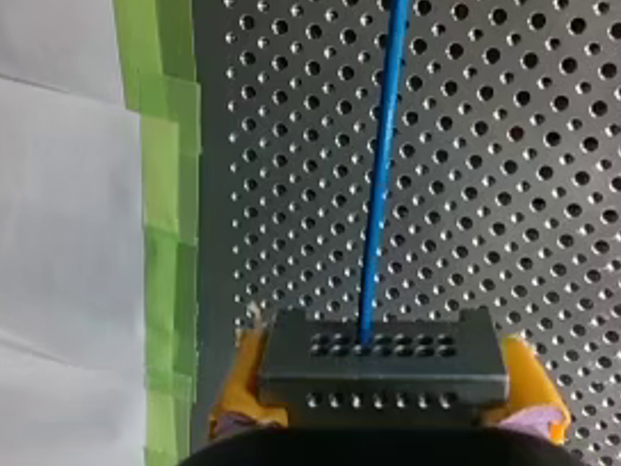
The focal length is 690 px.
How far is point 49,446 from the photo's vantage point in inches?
25.71

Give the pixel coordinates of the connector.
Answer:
[384, 359]

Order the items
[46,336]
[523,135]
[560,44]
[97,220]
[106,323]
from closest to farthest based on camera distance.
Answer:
1. [560,44]
2. [523,135]
3. [97,220]
4. [106,323]
5. [46,336]

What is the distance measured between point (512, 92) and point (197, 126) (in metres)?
0.195

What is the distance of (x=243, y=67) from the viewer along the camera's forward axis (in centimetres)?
41.5

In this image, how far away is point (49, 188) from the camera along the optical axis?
1.682 ft

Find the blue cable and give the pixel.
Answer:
[384, 170]

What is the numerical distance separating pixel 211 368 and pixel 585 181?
0.310m

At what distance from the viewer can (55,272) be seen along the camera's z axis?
1.811 ft

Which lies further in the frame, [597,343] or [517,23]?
[597,343]

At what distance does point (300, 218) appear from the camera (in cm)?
44.8

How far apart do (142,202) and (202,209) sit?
45 mm

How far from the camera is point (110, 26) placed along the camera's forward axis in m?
0.432

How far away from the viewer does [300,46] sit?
40.1cm

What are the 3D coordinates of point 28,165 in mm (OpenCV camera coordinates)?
(-198, -47, 509)

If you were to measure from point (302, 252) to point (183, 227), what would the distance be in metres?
0.086

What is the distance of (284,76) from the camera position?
0.409 metres

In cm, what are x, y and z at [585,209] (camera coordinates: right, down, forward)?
(15.8, -1.4, 38.5)

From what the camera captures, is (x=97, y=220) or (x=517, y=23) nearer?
(x=517, y=23)
